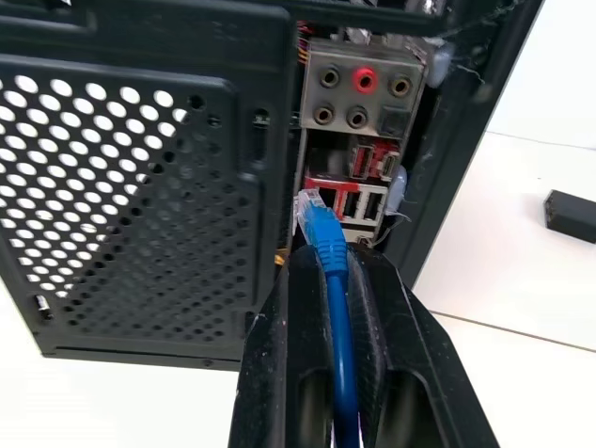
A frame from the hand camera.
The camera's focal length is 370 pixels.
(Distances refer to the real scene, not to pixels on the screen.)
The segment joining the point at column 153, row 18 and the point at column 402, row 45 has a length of 8.2 centimeters.
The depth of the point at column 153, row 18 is 10.7 centimeters.
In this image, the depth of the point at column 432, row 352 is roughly 6.1 centimeters.
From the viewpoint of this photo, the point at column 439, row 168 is 15.3 centimeters away.
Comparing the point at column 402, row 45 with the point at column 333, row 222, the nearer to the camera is the point at column 333, row 222.
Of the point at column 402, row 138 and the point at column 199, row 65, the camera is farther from the point at column 402, row 138.
